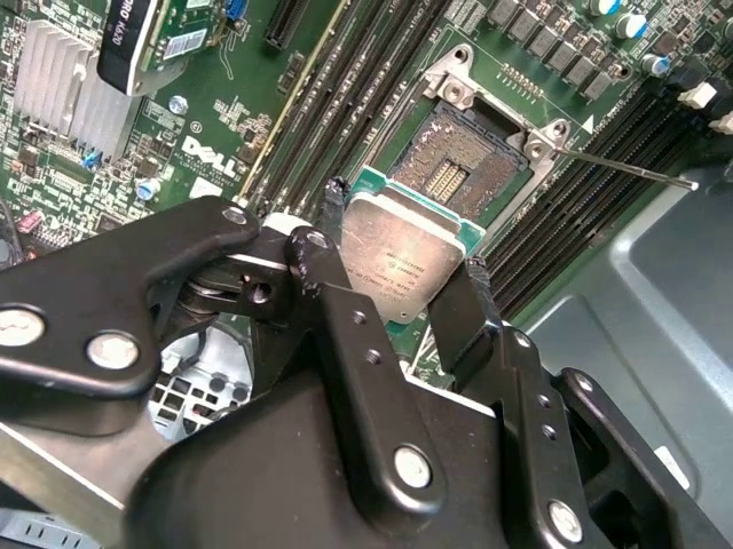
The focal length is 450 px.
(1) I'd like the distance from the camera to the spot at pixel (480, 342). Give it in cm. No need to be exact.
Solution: Around 12 cm.
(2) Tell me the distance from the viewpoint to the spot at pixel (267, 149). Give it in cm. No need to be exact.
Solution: The depth is 21 cm.
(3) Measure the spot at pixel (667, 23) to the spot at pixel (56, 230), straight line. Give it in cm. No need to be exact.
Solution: Somewhere around 30 cm.
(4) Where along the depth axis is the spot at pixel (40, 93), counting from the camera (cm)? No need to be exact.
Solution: 19 cm.
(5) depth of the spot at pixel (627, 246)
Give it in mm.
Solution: Approximately 225 mm.
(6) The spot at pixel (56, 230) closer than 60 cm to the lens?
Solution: yes
